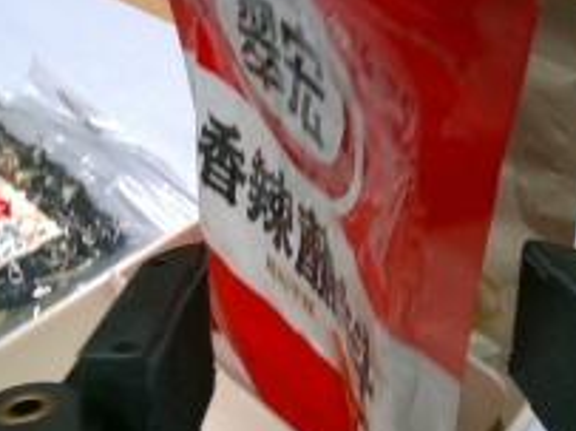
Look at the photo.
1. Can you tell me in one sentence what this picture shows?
A red and white food pouch with Chinese writing stands between two black gripper fingers, with a clear plastic packet of dark flaky contents on the left.
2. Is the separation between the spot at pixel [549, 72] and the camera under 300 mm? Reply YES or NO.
YES
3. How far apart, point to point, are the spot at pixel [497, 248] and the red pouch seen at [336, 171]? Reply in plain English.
It comes to 59 mm.
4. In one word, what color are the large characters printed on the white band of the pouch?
Black
